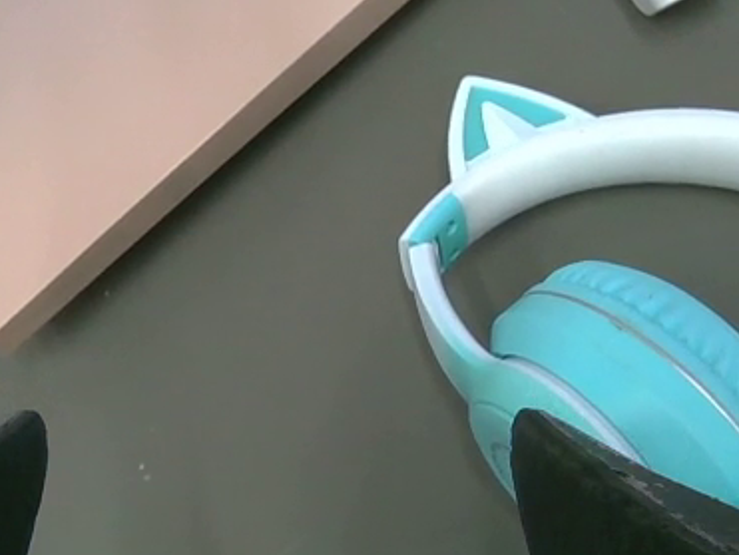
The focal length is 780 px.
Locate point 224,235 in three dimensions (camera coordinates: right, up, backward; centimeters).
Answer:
(-6.3, 1.8, -33.2)

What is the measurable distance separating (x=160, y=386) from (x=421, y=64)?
0.17 meters

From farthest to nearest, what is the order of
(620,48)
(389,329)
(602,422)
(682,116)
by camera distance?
(620,48), (389,329), (682,116), (602,422)

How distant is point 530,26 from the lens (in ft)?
1.10

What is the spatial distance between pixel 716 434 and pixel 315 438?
142mm

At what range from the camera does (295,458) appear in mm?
279

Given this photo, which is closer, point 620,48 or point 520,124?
point 520,124

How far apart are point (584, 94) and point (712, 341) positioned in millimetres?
154

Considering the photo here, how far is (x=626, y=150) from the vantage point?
0.27 meters

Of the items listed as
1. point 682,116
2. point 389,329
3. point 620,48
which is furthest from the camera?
point 620,48

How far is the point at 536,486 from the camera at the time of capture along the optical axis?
0.14 metres

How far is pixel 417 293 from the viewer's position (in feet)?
0.80

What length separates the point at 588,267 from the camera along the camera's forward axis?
0.697 ft

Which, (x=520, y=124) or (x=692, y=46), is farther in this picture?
(x=692, y=46)

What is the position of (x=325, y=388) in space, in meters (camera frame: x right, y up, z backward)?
(-0.017, -0.041, -0.287)

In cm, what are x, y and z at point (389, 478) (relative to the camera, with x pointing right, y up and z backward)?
(0.7, -6.9, -26.6)

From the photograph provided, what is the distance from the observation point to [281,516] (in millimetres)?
270

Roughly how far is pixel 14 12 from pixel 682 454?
0.39 meters

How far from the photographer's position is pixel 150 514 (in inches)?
11.19

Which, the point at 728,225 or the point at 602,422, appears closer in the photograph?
the point at 602,422

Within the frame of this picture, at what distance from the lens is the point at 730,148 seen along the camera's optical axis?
262 millimetres

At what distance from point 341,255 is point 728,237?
13.6 cm

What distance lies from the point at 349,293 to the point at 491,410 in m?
0.11
